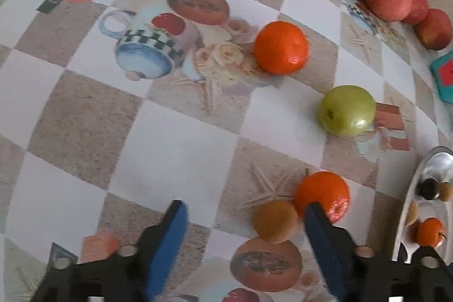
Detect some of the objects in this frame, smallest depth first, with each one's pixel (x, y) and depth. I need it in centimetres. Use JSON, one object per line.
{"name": "small brown round fruit", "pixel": [275, 221], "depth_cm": 13.0}
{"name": "green apple", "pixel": [348, 110], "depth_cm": 15.1}
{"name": "dark round fruit", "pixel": [428, 189], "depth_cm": 20.1}

